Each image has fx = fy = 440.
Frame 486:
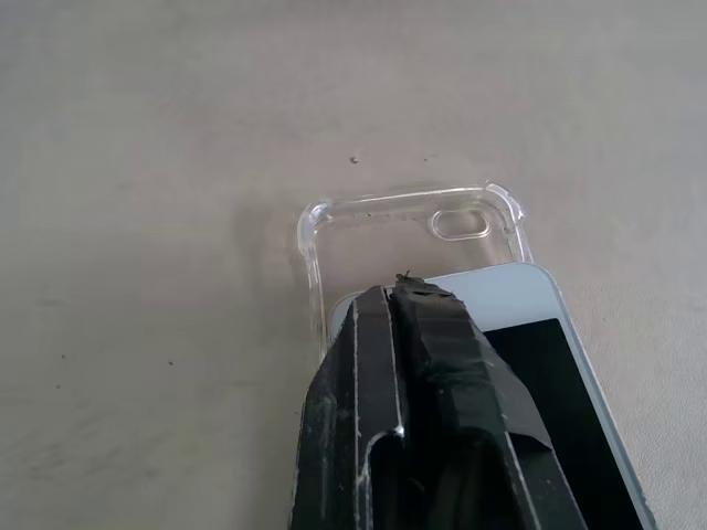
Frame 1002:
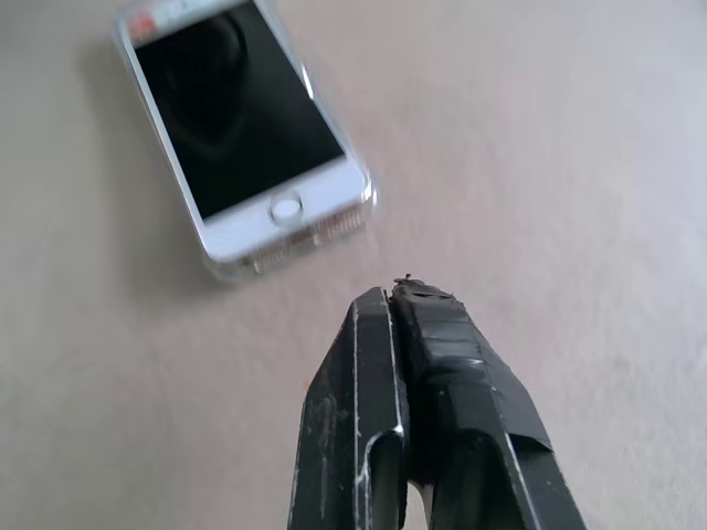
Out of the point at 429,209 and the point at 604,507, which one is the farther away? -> the point at 429,209
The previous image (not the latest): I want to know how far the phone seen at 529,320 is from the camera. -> about 10 centimetres
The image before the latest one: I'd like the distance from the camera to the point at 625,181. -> about 12 centimetres
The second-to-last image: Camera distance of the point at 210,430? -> about 9 centimetres
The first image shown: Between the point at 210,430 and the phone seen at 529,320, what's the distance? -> about 7 centimetres
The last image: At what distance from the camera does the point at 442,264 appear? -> about 14 centimetres
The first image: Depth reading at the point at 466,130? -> about 13 centimetres
